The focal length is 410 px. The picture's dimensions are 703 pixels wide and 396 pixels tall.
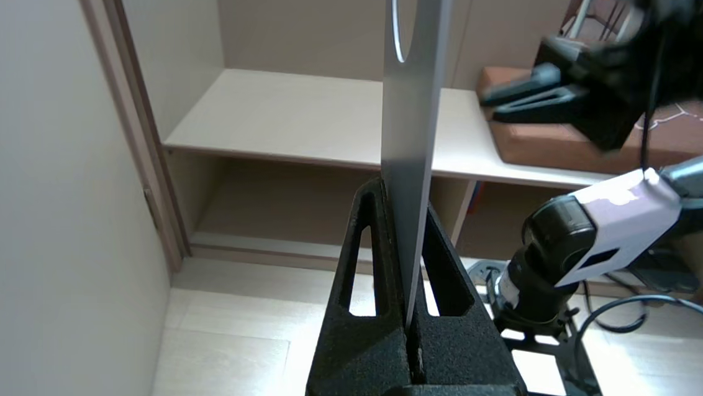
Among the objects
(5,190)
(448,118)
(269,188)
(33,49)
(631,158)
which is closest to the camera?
(5,190)

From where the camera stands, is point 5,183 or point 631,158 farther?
point 631,158

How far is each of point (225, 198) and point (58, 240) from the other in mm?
791

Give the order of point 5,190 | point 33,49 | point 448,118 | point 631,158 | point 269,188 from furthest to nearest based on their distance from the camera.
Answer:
point 269,188 > point 448,118 > point 631,158 > point 33,49 > point 5,190

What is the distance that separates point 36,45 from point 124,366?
593 millimetres

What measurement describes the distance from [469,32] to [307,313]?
3.188 feet

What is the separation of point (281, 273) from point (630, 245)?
95.2 centimetres

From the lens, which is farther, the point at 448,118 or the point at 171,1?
the point at 448,118

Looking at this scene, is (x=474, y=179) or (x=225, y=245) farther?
(x=225, y=245)

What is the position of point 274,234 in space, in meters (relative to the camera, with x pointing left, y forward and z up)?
(0.247, 1.298, -0.119)

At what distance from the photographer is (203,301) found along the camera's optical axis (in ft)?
3.72

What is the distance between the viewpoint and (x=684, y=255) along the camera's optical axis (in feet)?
4.00

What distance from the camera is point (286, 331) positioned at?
1075 millimetres

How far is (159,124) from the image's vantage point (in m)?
1.03

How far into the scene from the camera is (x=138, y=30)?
2.955 feet

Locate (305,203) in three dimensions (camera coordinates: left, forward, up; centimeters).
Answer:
(15.9, 140.9, -2.1)

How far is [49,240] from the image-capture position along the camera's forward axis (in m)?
0.59

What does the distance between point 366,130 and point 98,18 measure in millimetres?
653

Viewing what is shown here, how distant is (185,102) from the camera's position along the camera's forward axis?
3.803ft

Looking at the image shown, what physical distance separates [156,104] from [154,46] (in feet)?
0.44

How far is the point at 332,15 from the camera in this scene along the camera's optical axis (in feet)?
4.03

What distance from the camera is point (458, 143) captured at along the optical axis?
1107 mm

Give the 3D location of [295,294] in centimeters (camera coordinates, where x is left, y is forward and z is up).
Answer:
(16.4, 117.0, -28.4)
